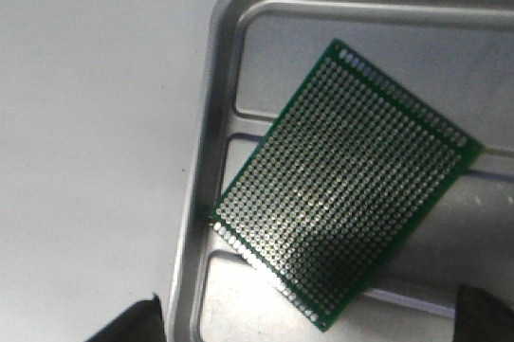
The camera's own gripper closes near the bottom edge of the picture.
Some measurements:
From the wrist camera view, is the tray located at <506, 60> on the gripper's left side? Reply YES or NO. NO
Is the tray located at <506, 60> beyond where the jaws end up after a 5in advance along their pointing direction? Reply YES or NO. NO
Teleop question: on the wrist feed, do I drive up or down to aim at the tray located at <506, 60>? up
